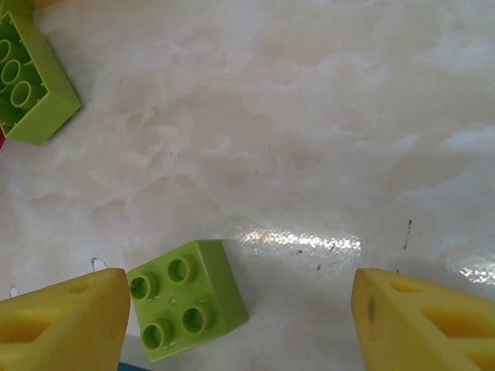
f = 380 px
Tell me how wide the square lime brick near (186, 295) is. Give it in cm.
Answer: 3.6
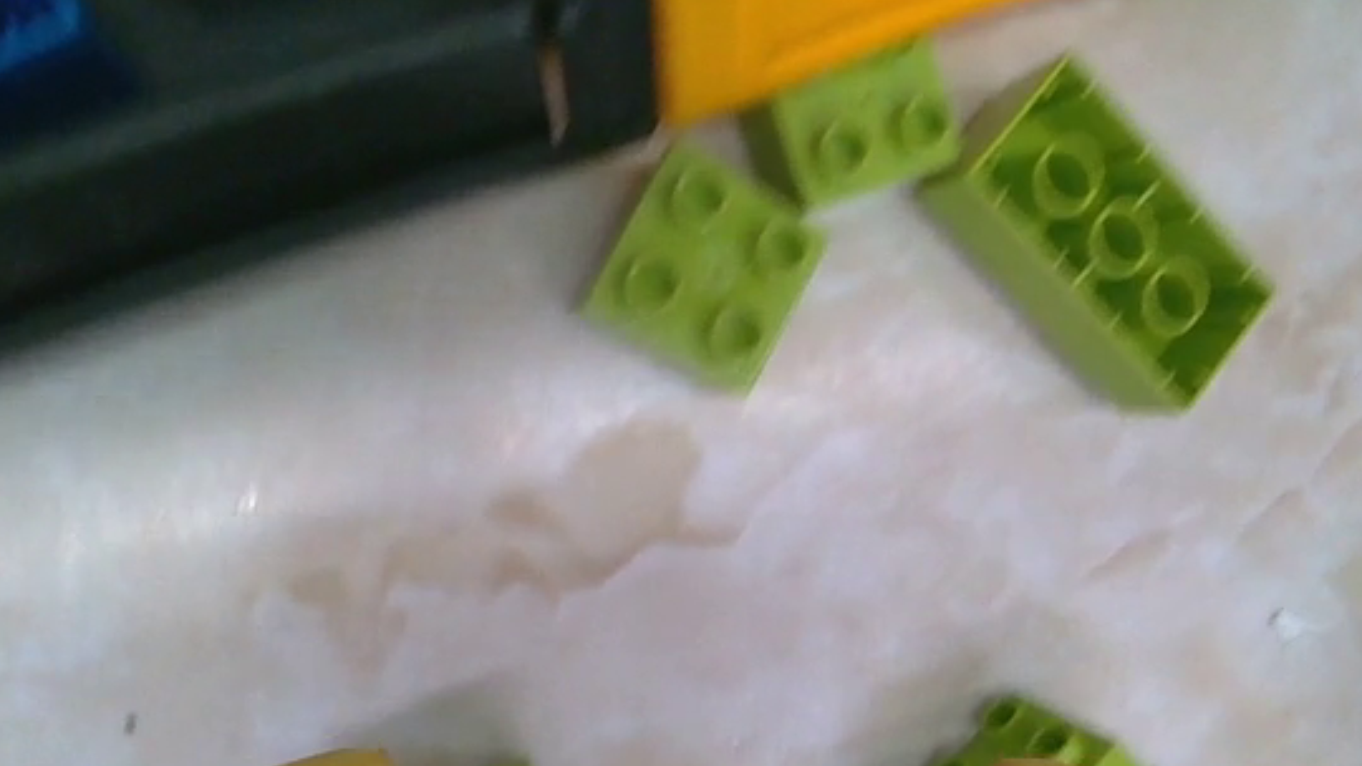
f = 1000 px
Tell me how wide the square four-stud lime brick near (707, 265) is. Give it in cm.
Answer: 3.1
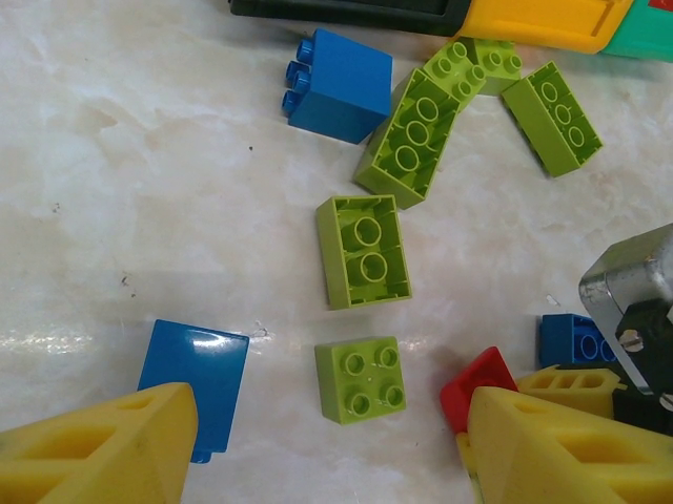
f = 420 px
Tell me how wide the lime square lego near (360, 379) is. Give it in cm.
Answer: 3.6
